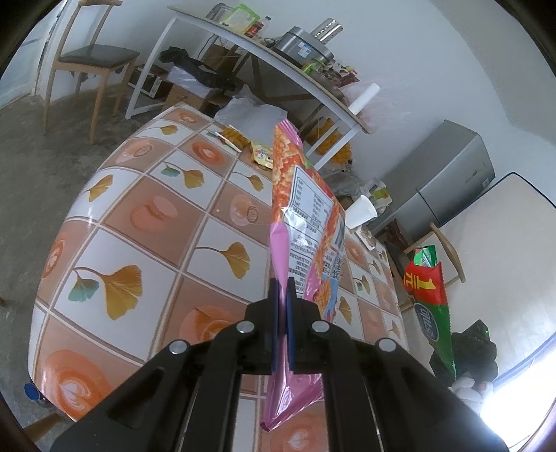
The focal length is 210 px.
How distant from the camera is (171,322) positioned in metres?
0.162

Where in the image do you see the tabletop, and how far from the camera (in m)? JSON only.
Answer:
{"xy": [146, 215], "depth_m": 0.210}

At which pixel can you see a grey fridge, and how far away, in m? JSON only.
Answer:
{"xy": [448, 180], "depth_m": 1.468}

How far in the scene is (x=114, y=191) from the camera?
0.652 feet

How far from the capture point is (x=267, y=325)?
0.278 feet

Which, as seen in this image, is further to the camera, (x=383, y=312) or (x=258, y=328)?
(x=383, y=312)

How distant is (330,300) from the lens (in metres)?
0.155

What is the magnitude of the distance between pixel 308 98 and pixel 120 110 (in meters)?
1.498

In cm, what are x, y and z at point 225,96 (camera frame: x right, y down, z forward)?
(-34.1, -88.4, 115.4)

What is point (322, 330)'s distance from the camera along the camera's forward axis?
0.254ft

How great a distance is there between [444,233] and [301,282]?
6.915 ft

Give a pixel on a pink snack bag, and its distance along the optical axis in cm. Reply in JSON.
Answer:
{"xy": [305, 222], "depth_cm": 14.0}

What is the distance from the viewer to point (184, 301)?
18.4cm

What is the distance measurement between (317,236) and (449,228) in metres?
2.111

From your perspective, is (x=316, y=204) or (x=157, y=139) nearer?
(x=316, y=204)

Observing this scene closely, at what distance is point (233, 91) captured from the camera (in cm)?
123.4

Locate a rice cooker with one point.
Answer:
(302, 45)

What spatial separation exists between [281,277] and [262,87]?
6.821ft

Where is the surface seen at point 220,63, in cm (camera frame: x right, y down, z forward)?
(-48.3, -142.4, 133.5)

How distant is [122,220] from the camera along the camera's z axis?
18.4 cm

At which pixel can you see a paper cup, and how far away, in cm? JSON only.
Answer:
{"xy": [361, 210], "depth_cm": 56.2}

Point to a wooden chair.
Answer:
(93,55)

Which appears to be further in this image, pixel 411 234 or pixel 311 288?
pixel 411 234
